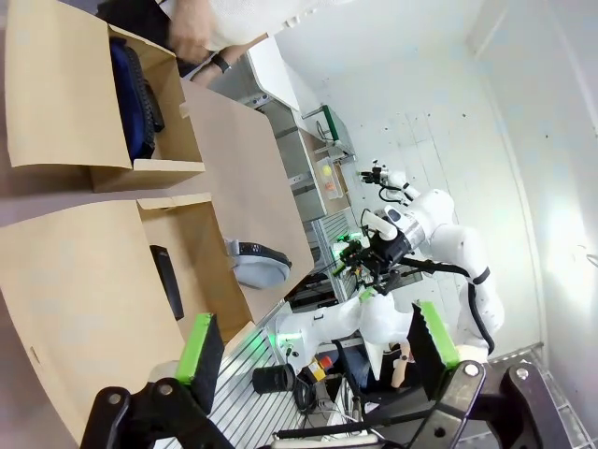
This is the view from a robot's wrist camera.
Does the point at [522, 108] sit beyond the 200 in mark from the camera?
No

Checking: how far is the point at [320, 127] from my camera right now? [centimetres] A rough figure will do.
Its depth is about 233 cm.

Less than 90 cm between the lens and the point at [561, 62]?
No

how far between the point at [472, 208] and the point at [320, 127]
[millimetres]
The distance is about 1878 mm.

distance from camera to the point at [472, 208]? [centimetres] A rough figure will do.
Roughly 315 cm.

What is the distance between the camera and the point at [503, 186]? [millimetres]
The camera is 3031 mm from the point at [503, 186].

